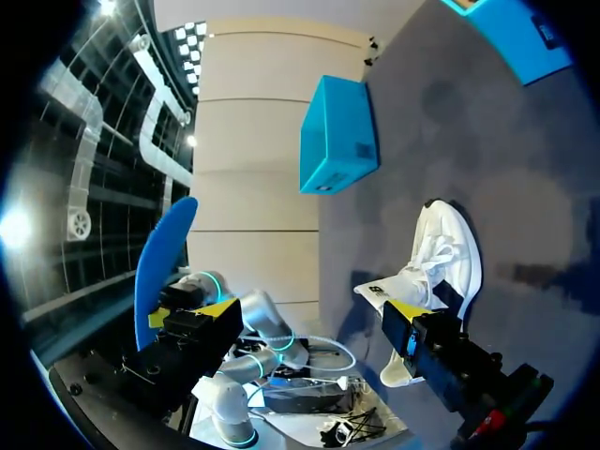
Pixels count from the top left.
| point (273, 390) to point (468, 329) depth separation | 1.4 metres |
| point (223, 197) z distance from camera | 1.8 metres |
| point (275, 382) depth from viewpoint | 1.6 metres |
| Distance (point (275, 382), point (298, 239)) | 1.6 metres |
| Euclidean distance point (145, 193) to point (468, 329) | 6.1 metres |
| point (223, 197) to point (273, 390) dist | 2.2 metres |
